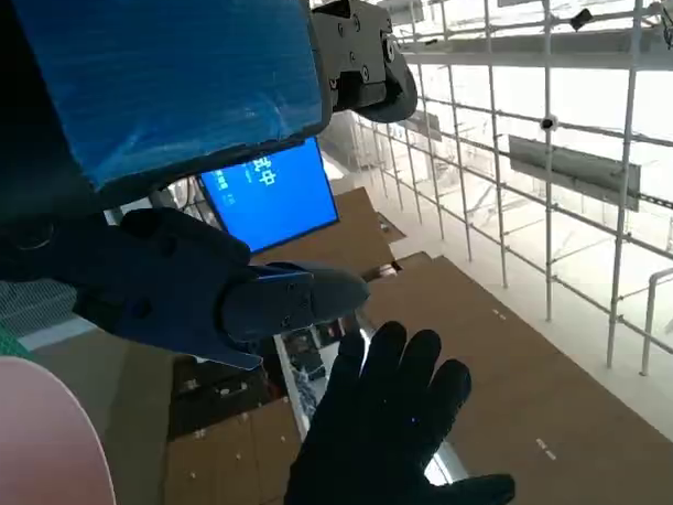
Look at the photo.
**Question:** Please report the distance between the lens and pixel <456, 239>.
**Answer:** ~4.34 metres

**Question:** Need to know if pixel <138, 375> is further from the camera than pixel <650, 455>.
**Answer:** yes

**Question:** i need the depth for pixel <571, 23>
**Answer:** ~2.54 metres

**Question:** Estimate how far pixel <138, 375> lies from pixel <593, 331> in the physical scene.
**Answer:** ~2.91 metres

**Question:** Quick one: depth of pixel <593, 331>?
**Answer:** ~2.89 metres

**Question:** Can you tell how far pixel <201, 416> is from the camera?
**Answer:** ~2.66 metres

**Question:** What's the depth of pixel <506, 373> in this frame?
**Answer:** ~2.50 metres

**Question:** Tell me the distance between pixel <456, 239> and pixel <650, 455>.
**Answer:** ~2.61 metres

